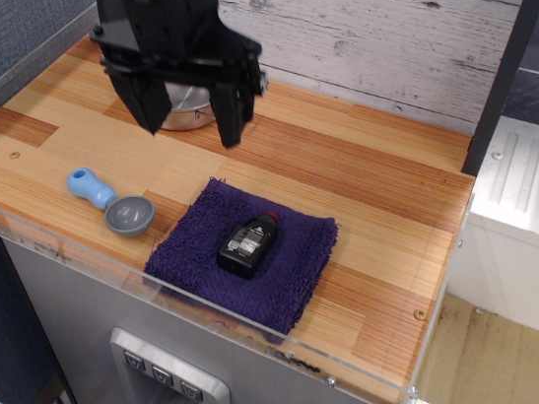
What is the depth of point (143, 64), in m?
0.335
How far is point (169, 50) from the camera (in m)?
0.305
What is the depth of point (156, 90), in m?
0.360
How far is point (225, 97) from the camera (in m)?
0.310
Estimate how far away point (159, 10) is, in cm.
28.6
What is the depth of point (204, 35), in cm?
31.0
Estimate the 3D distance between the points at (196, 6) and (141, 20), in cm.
3.0
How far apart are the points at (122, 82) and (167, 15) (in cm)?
6.3
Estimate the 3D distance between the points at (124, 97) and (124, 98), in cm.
0.1
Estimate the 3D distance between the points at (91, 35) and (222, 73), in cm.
7.9
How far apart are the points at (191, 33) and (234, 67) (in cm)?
2.8
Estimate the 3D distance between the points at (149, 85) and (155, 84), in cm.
0.4
